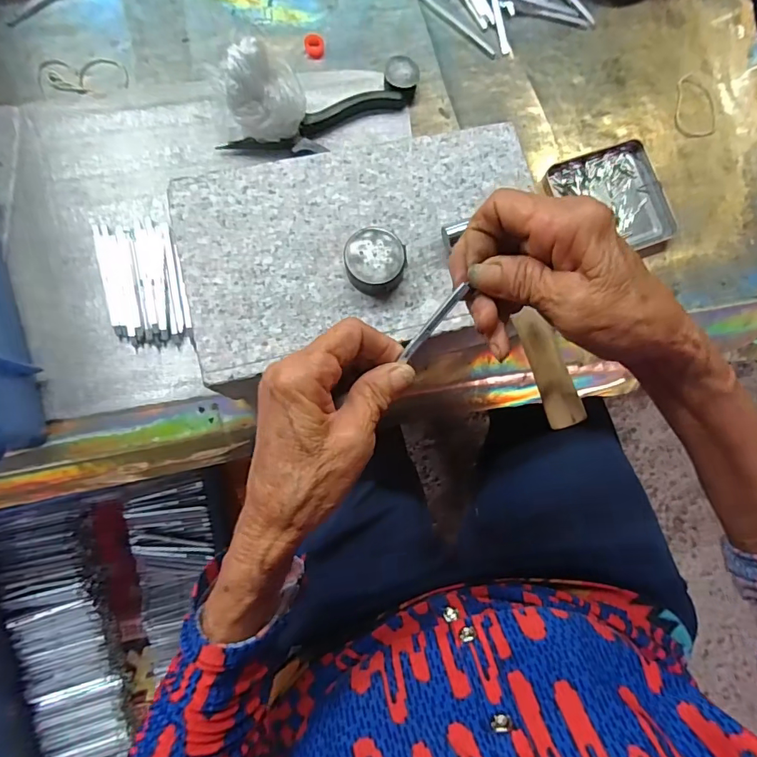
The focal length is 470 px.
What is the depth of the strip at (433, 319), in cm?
23.6
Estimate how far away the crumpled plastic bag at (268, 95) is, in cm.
36.2
